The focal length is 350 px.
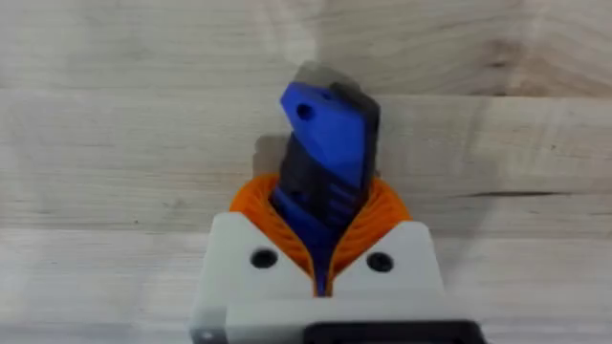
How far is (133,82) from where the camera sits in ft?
0.588

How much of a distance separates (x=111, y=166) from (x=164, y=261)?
0.075 m

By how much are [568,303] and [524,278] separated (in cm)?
4.8

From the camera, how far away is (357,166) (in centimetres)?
17.2

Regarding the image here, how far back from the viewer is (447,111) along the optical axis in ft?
0.618

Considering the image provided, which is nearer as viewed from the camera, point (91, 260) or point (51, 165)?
point (51, 165)

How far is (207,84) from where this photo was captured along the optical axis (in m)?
0.180

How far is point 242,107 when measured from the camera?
18.6 cm

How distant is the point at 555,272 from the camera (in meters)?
0.246

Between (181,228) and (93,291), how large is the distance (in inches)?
3.62

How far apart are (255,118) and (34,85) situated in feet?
0.372

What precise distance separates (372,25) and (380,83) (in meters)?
0.029

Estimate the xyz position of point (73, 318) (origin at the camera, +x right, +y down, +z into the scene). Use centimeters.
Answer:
(-17.9, 11.5, 26.4)

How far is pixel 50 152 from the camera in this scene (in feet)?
0.649

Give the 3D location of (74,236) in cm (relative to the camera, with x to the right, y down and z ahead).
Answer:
(-15.3, 4.5, 22.7)

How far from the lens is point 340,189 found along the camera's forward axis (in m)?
0.174

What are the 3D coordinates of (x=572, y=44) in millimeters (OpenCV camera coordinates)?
(129, -61, 173)

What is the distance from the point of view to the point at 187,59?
0.174 meters

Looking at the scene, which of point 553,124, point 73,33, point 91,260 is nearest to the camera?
point 73,33

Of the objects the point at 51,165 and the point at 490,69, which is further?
the point at 51,165

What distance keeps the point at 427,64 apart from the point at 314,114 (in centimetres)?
6.4

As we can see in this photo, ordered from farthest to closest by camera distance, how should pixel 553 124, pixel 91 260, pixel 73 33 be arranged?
1. pixel 91 260
2. pixel 553 124
3. pixel 73 33
